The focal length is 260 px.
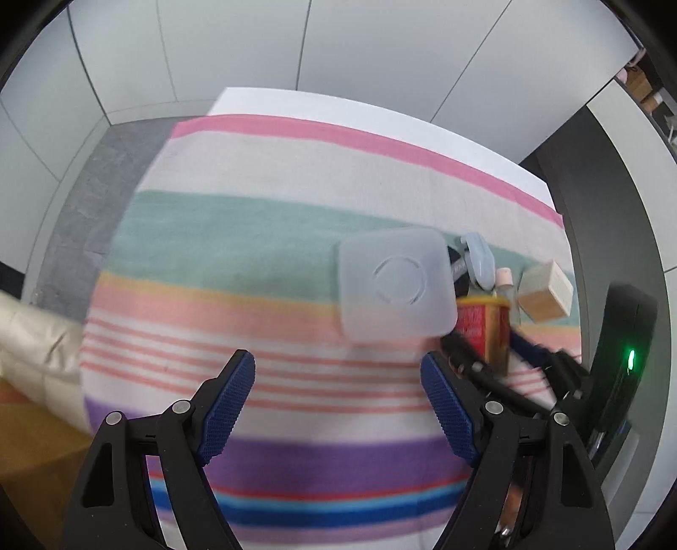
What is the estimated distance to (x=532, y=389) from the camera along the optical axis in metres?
0.217

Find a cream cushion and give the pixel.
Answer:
[34, 338]

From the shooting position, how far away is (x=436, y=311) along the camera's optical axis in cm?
17.1

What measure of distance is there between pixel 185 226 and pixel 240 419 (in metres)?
0.159

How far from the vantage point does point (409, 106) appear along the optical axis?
2.201 ft

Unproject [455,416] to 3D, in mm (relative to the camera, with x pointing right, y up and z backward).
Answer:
(41, -44, -75)

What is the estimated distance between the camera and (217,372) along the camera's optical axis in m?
0.166

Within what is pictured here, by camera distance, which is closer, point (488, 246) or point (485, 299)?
point (485, 299)

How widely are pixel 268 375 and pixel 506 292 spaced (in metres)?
0.229

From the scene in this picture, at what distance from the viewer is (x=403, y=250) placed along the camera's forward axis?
0.594 feet

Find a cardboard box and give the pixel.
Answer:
(25, 444)

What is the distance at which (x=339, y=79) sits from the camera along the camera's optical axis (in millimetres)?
603

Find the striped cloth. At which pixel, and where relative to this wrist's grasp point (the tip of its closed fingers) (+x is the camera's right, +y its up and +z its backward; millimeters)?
(237, 236), offset (-79, 75, -64)

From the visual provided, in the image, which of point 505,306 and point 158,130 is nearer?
point 505,306

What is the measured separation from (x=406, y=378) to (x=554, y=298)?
176mm

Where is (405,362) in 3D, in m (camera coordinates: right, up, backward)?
(0.055, -0.060, -0.196)

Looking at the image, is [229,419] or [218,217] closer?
[229,419]

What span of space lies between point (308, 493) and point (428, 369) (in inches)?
5.77

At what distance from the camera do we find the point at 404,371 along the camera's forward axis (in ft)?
0.639

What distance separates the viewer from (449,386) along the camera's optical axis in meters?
0.085

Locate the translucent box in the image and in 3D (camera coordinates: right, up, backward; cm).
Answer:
(396, 286), at (4.1, 0.1, -17.8)
